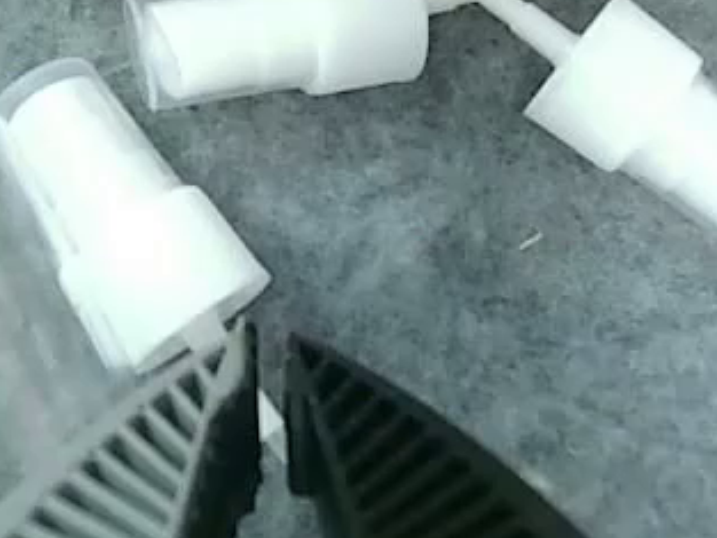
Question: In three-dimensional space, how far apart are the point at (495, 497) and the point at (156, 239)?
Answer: It's about 6.5 centimetres.

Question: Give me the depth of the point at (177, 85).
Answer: Depth: 14.4 centimetres.

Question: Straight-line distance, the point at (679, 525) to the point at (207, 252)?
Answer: Just about 7.7 centimetres.

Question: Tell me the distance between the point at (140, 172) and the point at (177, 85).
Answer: Estimated: 1.3 centimetres.

